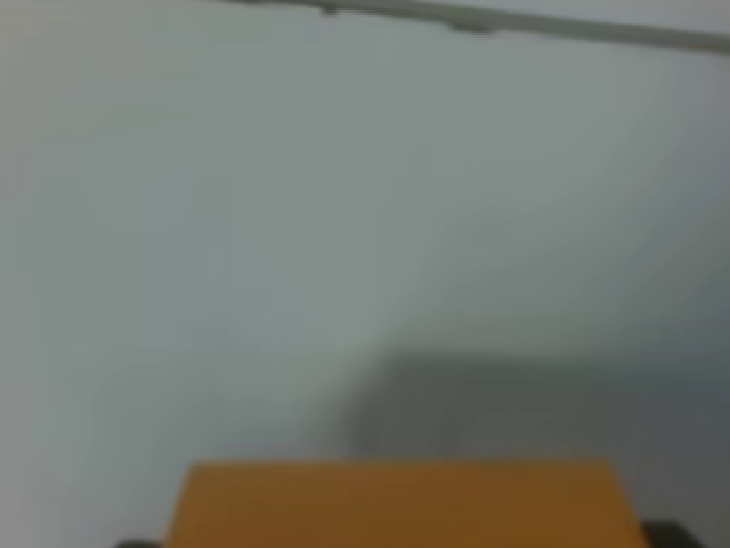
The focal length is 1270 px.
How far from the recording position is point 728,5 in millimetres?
151

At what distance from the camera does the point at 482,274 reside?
0.524ft

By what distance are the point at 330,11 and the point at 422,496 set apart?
0.071 metres

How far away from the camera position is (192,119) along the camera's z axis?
167mm

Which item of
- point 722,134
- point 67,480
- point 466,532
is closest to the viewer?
point 466,532

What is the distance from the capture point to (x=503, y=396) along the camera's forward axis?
0.160 m

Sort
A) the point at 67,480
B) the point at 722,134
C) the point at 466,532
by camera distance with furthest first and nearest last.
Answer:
the point at 67,480, the point at 722,134, the point at 466,532

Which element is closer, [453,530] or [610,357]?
[453,530]

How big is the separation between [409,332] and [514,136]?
28mm

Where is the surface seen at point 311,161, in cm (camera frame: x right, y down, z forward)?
(-0.7, -1.5, 16.4)

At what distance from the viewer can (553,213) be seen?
15.7 centimetres

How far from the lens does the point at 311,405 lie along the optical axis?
0.544ft

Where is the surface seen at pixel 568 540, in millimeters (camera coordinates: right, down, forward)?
(17, 23, 109)

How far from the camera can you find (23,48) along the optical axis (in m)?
0.172

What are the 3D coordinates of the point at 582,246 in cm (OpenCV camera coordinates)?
(2.7, -0.3, 15.7)

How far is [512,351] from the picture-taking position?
160mm

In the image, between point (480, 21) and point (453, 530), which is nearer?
point (453, 530)

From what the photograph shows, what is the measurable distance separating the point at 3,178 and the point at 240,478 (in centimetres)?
7.4

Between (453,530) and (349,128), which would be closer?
(453,530)

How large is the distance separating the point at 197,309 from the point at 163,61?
0.033 m

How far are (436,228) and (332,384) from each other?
2.5cm

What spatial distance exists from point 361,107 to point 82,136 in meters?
0.039

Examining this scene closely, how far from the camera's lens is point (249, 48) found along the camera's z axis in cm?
16.5
